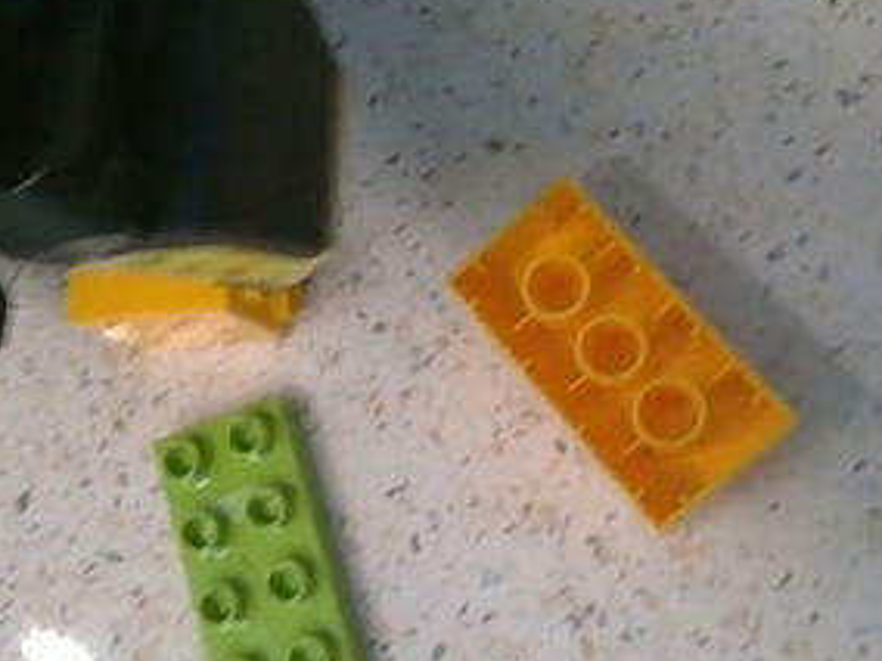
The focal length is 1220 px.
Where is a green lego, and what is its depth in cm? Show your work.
Location: (265, 575)
Endpoints: (189, 579), (326, 539)
Size in the image = √((326 − 189)² + (579 − 539)²) = 143 px
Physical size ≈ 3.2 cm
Distance = focal length × physical size ÷ size in the image = 1220 × 3.2 ÷ 143 = 27.3 cm
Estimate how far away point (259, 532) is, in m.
0.253
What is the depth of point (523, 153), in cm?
26.1
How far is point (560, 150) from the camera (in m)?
0.258
